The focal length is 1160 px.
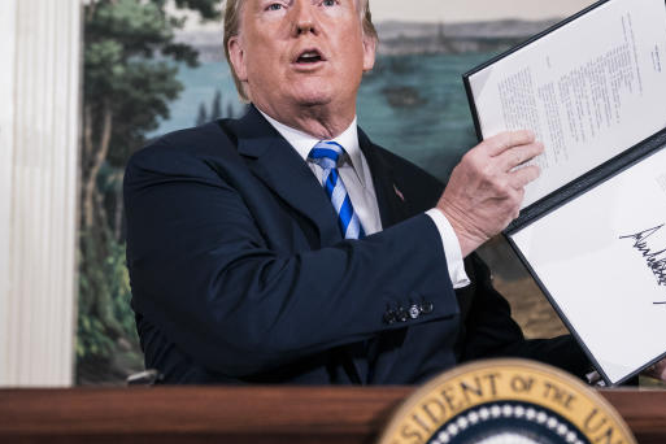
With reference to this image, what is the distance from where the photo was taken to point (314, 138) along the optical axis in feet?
6.64

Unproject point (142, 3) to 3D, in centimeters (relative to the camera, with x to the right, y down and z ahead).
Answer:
(-70, -81, 426)

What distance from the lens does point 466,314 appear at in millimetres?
2028

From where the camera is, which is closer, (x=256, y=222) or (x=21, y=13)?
(x=256, y=222)

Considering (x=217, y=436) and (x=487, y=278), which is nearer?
(x=217, y=436)

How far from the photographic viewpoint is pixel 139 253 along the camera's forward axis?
1633mm

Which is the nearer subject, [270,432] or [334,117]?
[270,432]

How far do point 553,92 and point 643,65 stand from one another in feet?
0.42

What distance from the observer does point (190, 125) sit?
14.1ft

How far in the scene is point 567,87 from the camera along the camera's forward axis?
148 centimetres

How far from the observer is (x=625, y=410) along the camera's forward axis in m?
1.07

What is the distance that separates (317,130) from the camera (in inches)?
79.8

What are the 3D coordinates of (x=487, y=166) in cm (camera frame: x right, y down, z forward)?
(20, -7, 148)

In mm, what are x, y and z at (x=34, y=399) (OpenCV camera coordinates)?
(-279, 165, 1100)

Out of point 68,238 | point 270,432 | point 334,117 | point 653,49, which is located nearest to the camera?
point 270,432

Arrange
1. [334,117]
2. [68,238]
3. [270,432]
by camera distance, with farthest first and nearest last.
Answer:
1. [68,238]
2. [334,117]
3. [270,432]

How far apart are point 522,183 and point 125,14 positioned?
3.02m

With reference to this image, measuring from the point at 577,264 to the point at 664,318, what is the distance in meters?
0.13

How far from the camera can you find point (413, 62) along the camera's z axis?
4.31 m

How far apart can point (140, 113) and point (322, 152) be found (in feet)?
7.96

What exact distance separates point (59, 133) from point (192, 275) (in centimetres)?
284

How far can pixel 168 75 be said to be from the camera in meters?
4.26

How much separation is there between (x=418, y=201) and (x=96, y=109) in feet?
7.99
